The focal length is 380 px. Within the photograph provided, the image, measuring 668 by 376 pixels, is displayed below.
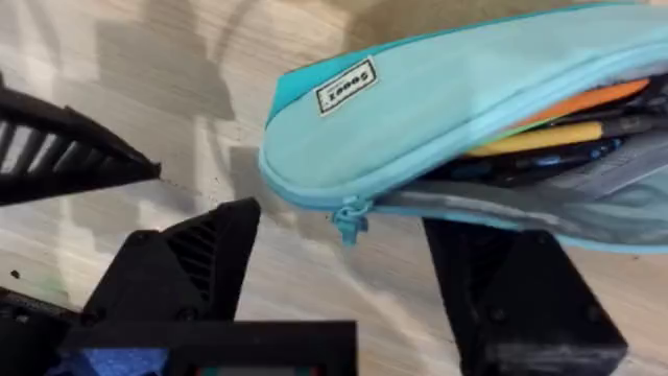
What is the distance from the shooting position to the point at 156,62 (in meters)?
0.231

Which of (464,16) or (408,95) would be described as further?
(464,16)

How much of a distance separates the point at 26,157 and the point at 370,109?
0.129 meters

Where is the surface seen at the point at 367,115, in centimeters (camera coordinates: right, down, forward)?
(1.3, -3.1, 17.3)

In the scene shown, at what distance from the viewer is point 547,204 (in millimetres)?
216

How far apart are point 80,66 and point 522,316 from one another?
26.9cm

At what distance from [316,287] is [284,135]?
144mm

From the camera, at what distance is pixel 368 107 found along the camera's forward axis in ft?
0.575

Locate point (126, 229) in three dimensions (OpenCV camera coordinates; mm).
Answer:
(-156, 34, 281)

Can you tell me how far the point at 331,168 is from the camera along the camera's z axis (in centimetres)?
16.8

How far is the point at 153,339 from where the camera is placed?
0.099 metres

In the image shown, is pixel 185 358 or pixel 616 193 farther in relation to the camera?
pixel 616 193

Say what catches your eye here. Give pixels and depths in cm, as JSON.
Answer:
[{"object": "orange pen", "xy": [585, 101], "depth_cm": 19.5}, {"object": "bag", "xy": [471, 94], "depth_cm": 15.0}]

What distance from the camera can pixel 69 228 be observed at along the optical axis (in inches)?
11.13

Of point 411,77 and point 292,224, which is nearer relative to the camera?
point 411,77

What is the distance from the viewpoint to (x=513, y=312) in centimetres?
11.2

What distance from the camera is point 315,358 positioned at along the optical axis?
0.093 meters

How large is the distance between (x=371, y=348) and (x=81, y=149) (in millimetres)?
262
